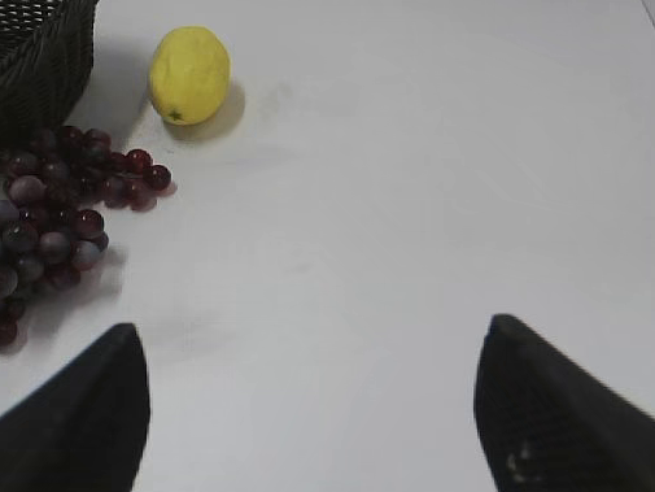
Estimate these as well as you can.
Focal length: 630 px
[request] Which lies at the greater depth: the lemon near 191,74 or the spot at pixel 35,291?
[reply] The lemon near 191,74 is further away.
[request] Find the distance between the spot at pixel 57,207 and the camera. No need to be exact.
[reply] Roughly 40 cm from the viewpoint.
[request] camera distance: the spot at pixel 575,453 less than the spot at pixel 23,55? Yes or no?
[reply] Yes
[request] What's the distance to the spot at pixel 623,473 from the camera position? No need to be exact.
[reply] Maybe 8 cm.
